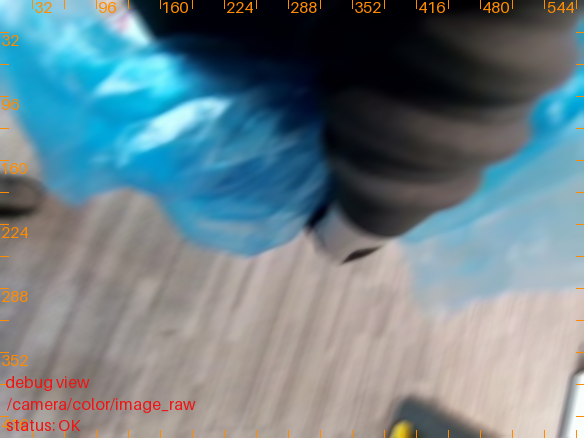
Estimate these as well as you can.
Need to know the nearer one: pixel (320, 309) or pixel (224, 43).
pixel (224, 43)
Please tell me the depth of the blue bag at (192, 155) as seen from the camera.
9.4 centimetres
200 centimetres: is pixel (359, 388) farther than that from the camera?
no
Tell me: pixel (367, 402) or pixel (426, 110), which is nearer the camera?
pixel (426, 110)
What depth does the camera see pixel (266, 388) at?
74.5 centimetres
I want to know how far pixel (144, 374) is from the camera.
58.1 centimetres
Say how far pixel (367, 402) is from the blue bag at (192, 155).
114.2 centimetres
